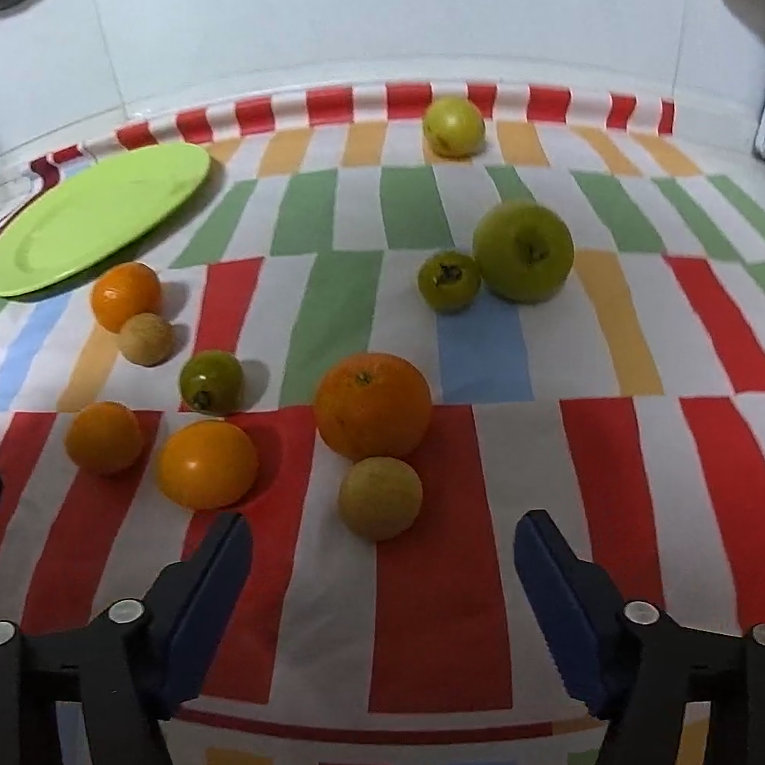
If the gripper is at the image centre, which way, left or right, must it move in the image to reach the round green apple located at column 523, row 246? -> right
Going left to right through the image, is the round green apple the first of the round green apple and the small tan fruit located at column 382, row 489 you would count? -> no
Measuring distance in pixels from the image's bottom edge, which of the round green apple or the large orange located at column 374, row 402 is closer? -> the large orange
